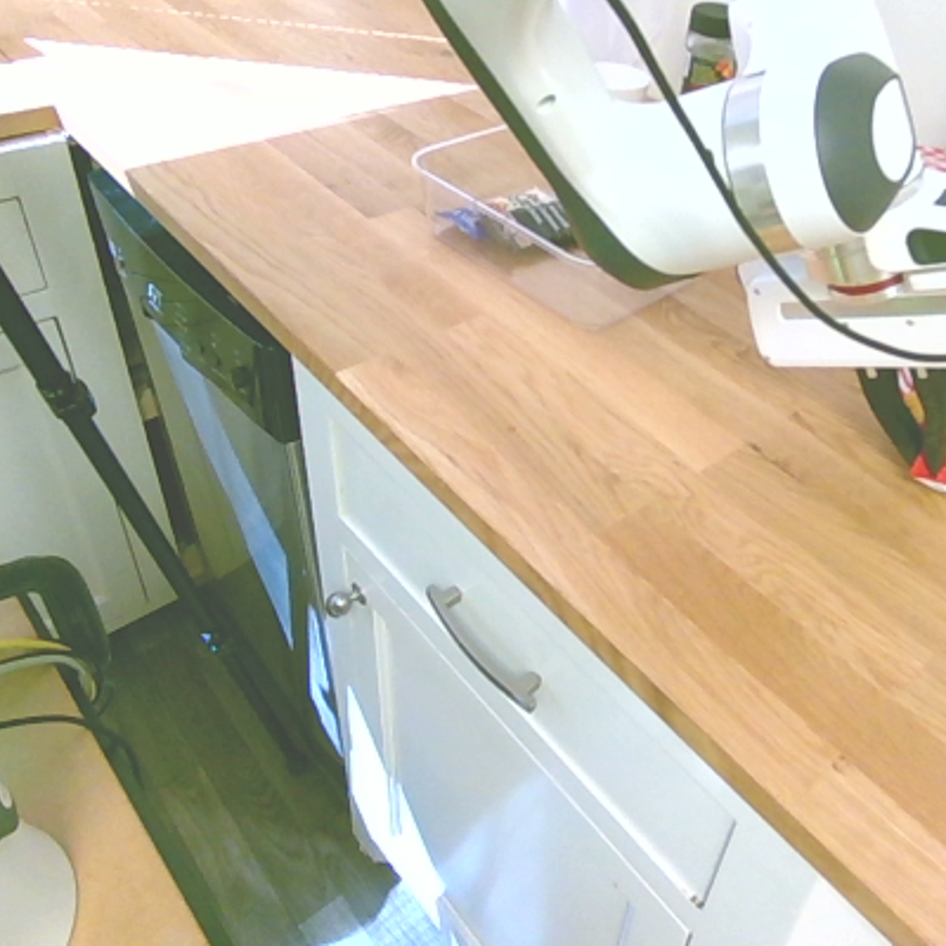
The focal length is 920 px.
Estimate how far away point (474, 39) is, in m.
0.39
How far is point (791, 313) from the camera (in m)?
0.63
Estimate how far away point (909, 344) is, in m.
0.58
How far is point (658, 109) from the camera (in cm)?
48.4
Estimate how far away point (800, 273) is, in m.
0.60
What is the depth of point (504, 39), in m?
0.39
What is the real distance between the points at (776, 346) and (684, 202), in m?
0.22
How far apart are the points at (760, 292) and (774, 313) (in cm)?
1.8
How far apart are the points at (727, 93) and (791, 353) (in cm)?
23.9
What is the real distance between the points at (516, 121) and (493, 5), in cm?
7.6
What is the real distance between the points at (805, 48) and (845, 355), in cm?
23.3
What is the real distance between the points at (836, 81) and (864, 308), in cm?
19.8
